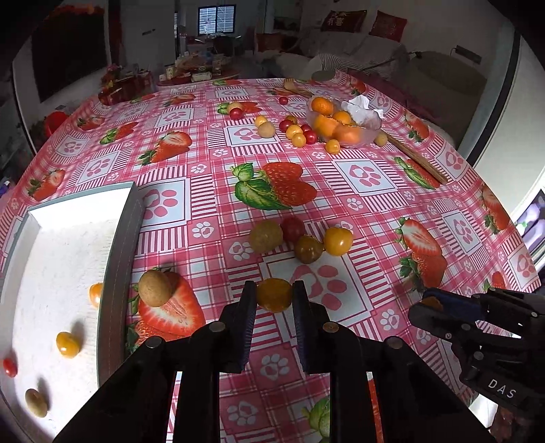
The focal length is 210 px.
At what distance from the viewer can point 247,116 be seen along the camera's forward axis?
0.33 m

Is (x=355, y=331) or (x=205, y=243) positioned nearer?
(x=355, y=331)

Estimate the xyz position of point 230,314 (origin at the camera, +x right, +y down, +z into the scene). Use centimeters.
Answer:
(-2.0, 3.7, 9.0)

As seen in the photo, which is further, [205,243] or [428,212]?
[428,212]

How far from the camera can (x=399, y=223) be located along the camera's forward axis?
0.21m

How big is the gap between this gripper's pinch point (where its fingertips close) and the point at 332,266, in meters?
0.06

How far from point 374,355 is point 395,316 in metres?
0.10

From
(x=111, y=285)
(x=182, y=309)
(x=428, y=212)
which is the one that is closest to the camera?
(x=111, y=285)

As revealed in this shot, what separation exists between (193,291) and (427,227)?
0.26 metres

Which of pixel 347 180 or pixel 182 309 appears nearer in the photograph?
pixel 182 309

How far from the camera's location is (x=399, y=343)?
6.3cm

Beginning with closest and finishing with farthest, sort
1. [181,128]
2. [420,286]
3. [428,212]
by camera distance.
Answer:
[420,286] → [428,212] → [181,128]

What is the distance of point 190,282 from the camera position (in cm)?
15.0

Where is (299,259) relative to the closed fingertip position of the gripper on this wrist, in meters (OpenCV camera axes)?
(0.020, -0.014, 0.032)

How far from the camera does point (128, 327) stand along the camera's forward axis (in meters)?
0.12

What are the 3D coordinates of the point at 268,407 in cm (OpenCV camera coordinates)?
(-0.4, 11.2, 10.2)

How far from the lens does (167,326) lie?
0.13 metres

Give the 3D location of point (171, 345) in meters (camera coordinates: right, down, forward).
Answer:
(-0.043, 0.047, 0.071)

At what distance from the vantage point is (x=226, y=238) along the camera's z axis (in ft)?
0.58

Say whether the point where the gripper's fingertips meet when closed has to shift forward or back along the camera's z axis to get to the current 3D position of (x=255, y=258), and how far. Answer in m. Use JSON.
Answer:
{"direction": "forward", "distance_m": 0.039}

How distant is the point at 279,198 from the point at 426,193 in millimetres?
226

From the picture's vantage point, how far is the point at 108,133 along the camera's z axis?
0.30 metres

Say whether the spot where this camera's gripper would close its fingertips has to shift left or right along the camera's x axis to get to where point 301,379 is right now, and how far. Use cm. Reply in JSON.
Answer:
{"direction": "right", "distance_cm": 1.8}

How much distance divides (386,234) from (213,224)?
172 mm

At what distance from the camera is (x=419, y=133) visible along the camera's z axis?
33.9cm

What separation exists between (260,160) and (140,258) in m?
0.17

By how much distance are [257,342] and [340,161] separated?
243 millimetres
